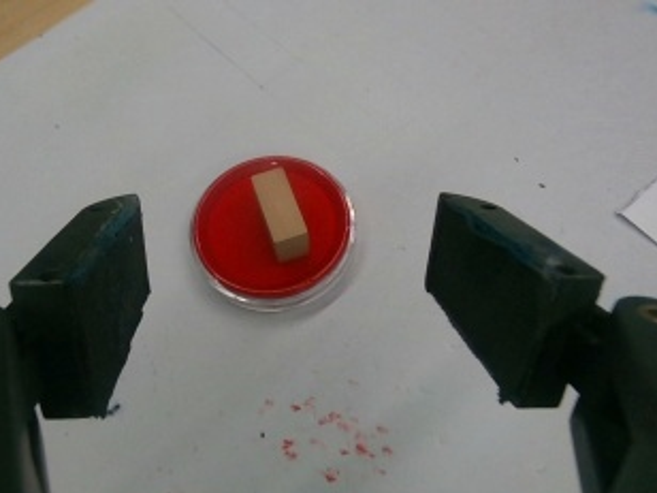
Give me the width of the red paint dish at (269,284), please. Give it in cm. Somewhere near 7.6 centimeters.
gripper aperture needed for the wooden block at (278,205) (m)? Something like 0.014 meters.
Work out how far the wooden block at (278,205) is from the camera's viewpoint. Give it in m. The camera is 0.199 meters from the wooden block at (278,205).
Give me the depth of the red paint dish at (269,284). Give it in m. Roughly 0.210 meters.
